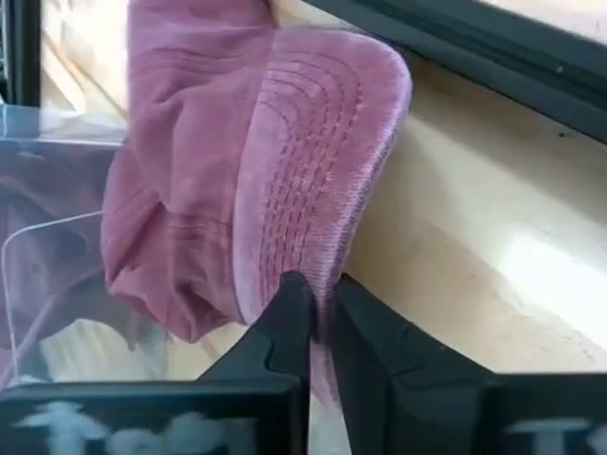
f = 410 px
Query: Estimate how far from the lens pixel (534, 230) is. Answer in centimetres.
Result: 12.3
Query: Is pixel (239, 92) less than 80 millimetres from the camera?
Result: no
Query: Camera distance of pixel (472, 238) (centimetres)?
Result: 13.7
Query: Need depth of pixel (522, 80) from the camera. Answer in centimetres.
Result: 11.2
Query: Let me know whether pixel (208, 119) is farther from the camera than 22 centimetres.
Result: no
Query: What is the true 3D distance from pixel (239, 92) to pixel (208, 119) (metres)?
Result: 0.017
